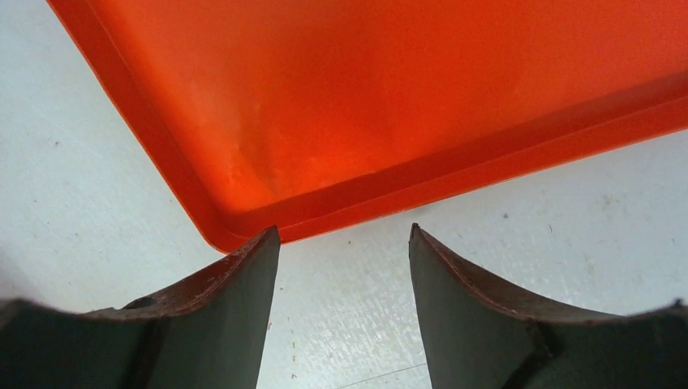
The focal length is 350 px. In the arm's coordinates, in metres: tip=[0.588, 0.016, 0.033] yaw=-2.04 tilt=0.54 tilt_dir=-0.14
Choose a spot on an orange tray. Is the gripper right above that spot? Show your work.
Orange tray: pixel (321, 113)
Spot straight below the gripper: (346, 225)
Offset right in the image ≈ -0.012 m
Offset up in the image ≈ 0.048 m
Image right, in the arm's axes = (cos(yaw), sin(yaw)) = (cos(-2.04), sin(-2.04)) = (-0.452, -0.892)
Image up, in the arm's axes = (-sin(yaw), cos(yaw)) = (0.892, -0.452)
Move = offset right · image right + offset up · image up = -0.012 · (-0.452, -0.892) + 0.048 · (0.892, -0.452) = (0.048, -0.011) m
New position = tip + move = (0.588, 0.016) + (0.048, -0.011) = (0.636, 0.005) m
Length of the move = √(0.048² + (-0.011)²) = 0.049 m
Lined up (within 0.02 m)? 0.049 ≥ 0.02, so no
